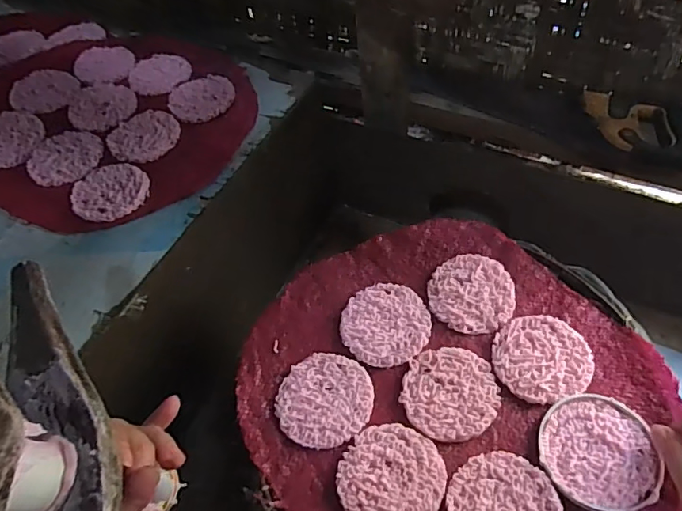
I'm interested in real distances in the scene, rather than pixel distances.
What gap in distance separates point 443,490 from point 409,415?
6.2 centimetres

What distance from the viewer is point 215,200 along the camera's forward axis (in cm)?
54.2

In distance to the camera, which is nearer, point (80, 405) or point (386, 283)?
point (80, 405)

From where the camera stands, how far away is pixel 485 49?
73.6 centimetres

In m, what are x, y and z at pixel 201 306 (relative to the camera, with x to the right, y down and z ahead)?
(-0.150, 0.056, 0.568)

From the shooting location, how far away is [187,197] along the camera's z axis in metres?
0.552

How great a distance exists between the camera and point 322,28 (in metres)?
0.839

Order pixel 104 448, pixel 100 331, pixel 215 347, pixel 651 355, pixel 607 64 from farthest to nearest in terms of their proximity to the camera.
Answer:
pixel 607 64
pixel 215 347
pixel 100 331
pixel 651 355
pixel 104 448

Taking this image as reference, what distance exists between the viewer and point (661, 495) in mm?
354

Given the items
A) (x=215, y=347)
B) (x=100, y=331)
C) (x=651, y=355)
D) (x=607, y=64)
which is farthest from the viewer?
(x=607, y=64)

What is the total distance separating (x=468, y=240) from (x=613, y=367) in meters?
0.174

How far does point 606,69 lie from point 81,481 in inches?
28.85

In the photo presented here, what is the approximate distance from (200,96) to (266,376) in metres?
0.368

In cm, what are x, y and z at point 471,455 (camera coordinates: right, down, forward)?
(10.3, 15.7, 39.7)

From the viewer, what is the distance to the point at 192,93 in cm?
64.1

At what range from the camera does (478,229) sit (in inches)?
19.92

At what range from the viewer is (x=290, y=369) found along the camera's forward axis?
1.486 feet

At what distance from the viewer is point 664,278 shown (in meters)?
0.641

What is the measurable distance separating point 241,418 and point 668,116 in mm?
654

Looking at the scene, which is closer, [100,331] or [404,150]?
[100,331]

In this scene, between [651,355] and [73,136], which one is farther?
[73,136]

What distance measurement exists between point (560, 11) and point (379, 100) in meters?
0.260

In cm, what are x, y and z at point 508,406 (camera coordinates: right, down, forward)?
(14.0, 12.5, 41.7)
